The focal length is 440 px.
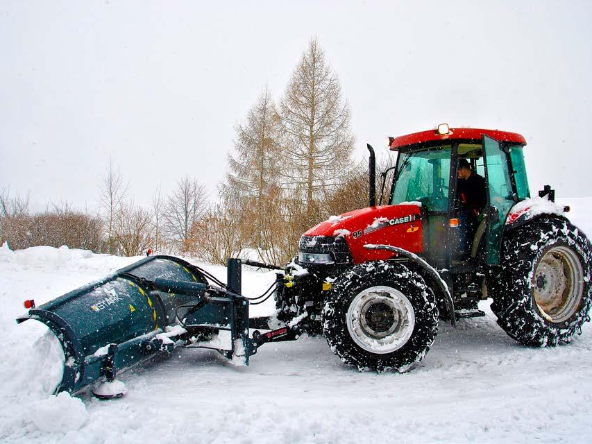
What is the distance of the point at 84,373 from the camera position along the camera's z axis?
325 cm

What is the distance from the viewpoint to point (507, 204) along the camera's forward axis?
494 centimetres

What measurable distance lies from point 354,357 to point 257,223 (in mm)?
9159

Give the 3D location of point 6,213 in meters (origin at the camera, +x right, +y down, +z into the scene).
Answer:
(-14.88, -0.45, 22.56)

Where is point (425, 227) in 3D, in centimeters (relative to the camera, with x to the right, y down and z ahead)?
(137, 6, 460)

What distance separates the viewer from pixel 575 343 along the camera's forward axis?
4756mm

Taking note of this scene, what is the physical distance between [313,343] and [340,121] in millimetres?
13433

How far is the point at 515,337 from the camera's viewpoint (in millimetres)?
4570

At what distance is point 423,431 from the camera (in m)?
2.79

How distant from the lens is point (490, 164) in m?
4.82

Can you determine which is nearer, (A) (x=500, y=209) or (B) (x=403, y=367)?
(B) (x=403, y=367)

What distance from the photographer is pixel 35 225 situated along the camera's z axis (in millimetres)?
18312

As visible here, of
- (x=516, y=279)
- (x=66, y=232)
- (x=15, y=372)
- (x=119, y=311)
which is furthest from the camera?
(x=66, y=232)

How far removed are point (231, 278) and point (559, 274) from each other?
3698 mm

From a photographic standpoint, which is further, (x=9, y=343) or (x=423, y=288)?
(x=9, y=343)

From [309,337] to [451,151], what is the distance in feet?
9.09

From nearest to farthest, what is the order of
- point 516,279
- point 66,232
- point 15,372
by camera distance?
1. point 15,372
2. point 516,279
3. point 66,232

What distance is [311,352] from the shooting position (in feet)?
15.8

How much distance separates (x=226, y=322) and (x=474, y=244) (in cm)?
273

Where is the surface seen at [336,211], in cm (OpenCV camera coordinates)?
(109, -27, 1185)

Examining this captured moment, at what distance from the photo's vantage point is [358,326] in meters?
4.08

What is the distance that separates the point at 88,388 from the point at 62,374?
49 centimetres

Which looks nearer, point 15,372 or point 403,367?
point 15,372
